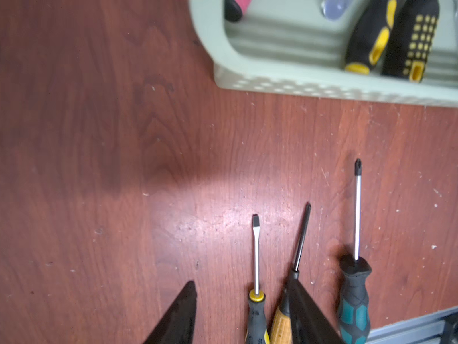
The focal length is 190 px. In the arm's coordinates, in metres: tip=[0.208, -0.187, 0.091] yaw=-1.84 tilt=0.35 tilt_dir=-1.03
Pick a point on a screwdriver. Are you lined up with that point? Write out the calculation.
Screwdriver: at (354, 321)
Where the gripper would land: (223, 215)
Error right in the picture ≈ 0.133 m
Error up in the picture ≈ -0.118 m
Picture right, in the arm's axes = (cos(yaw), sin(yaw)) = (cos(-1.84), sin(-1.84)) = (-0.266, -0.964)
Picture up, in the arm's axes = (-sin(yaw), cos(yaw)) = (0.964, -0.266)
Move = error right × picture right + error up × picture up = 0.133 × (-0.266, -0.964) + (-0.118) × (0.964, -0.266) = (-0.149, -0.097) m
Goal = tip + move = (0.208, -0.187) + (-0.149, -0.097) = (0.059, -0.284) m
Length of the move = √((-0.149)² + (-0.097)²) = 0.178 m
Lined up (within 0.02 m)? 0.178 ≥ 0.02, so no
